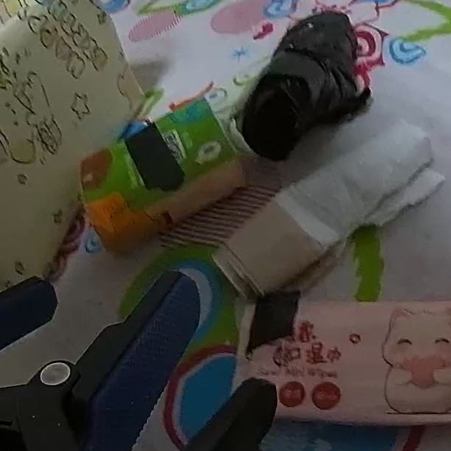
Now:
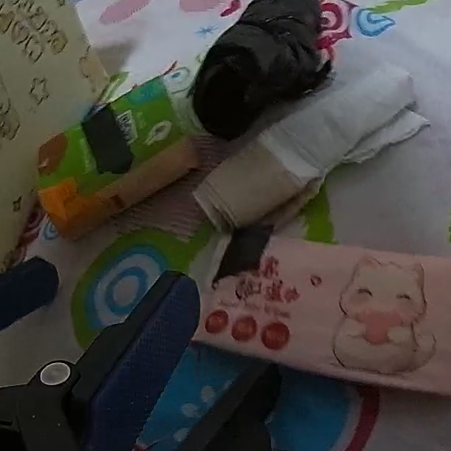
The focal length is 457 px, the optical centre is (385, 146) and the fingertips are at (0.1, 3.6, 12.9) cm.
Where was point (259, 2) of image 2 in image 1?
[300, 30]
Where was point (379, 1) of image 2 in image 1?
[409, 29]
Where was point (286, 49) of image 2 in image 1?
[330, 76]
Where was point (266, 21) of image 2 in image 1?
[309, 48]
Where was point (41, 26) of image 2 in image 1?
[83, 42]
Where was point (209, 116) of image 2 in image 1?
[257, 138]
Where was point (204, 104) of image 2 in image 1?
[253, 127]
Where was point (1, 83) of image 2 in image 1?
[45, 98]
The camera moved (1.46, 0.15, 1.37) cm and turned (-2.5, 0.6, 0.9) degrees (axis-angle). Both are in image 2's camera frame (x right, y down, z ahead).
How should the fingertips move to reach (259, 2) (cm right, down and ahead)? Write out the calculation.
Same point in image 1: (300, 30)
Lens distortion: too large to triangulate
Estimated depth ≈ 21.7 cm
Right of the camera ≈ -6.4 cm
Down from the camera ≈ -7.3 cm
From the fingertips = (right, down, depth) - fingertips = (-6.4, -7.3, 21.7) - (0.1, 3.6, 12.9) = (-6.5, -10.9, 8.8) cm
Would closing now pinch that exact spot? no
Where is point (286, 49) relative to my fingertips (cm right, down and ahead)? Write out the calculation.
Same point in image 1: (330, 76)
Lens distortion: too large to triangulate
Estimated depth ≈ 18.3 cm
Right of the camera ≈ -4.1 cm
Down from the camera ≈ -4.0 cm
From the fingertips = (right, down, depth) - fingertips = (-4.1, -4.0, 18.3) - (0.1, 3.6, 12.9) = (-4.2, -7.6, 5.4) cm
Would closing now pinch that exact spot? no
